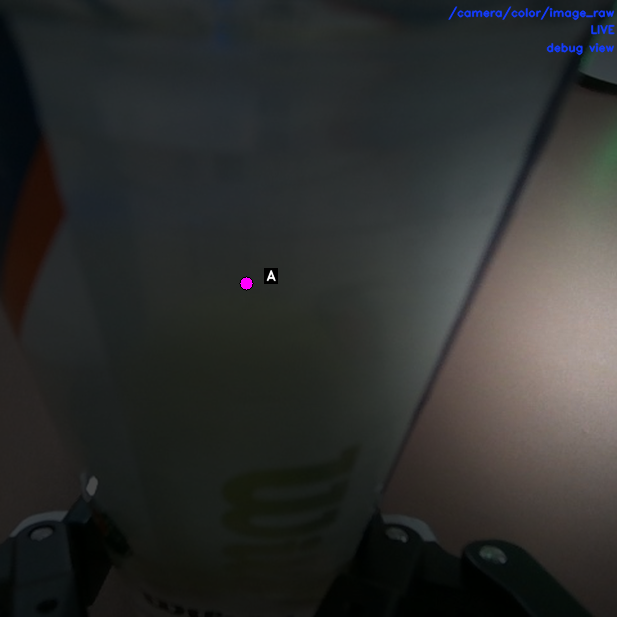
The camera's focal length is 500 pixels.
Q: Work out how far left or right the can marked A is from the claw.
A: 0.8cm to the right to line up with the can marked A.
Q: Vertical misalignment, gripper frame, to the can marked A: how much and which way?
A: Shift 7.5cm up to line up.
